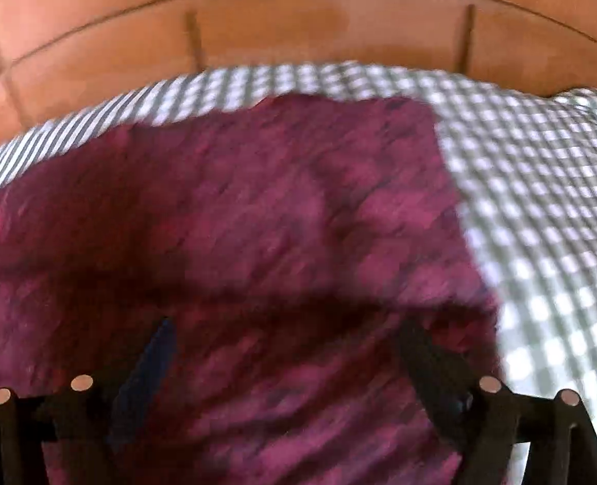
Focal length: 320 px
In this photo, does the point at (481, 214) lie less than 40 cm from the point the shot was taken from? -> yes
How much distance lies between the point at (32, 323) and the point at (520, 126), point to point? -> 0.476 m
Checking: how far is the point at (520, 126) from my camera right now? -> 0.275 m.
